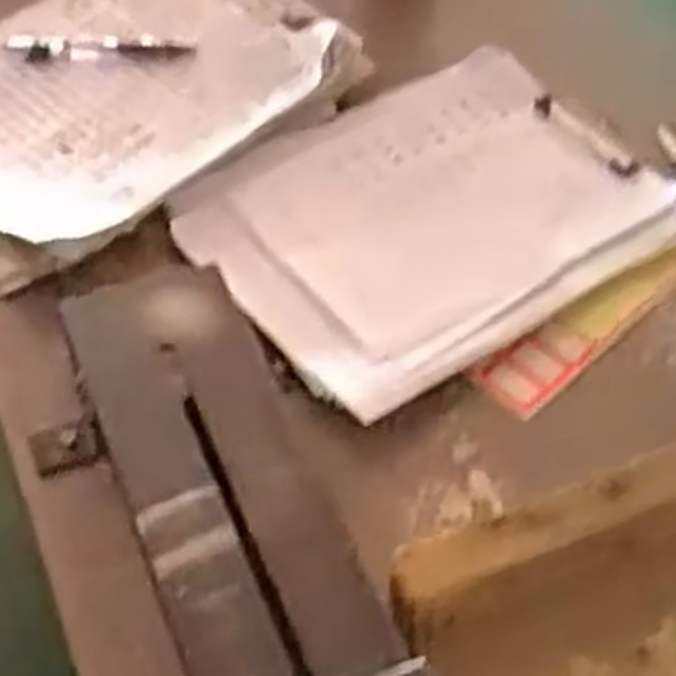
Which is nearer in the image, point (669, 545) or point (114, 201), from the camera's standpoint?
point (669, 545)

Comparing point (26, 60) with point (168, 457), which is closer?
point (168, 457)

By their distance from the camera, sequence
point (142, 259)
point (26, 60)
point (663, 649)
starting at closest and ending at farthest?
point (663, 649), point (142, 259), point (26, 60)

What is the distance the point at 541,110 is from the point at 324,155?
168 millimetres

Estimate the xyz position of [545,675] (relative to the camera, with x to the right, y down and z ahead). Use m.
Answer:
(0.104, 0.170, 0.619)

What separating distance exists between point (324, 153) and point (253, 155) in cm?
4.8

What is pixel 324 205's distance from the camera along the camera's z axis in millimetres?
801

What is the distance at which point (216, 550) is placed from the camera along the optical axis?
61.1 cm

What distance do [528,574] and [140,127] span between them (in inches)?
15.71

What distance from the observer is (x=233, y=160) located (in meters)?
0.81

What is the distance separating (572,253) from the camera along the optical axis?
2.578 feet

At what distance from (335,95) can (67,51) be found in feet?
0.62

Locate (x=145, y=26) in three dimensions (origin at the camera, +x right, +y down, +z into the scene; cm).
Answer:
(-14.0, -22.7, 89.2)

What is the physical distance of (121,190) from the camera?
2.610 ft

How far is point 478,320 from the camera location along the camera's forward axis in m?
0.74

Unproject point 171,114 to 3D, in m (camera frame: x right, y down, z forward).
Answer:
(-0.113, -0.153, 0.836)

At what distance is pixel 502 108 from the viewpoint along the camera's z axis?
888 millimetres

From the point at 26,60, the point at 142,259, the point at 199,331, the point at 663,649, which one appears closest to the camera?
the point at 663,649

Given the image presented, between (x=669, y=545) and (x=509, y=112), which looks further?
(x=509, y=112)

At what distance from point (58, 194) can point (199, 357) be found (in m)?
0.17

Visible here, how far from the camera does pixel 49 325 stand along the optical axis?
2.416 feet

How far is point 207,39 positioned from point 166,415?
297mm

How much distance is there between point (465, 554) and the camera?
1.990 feet
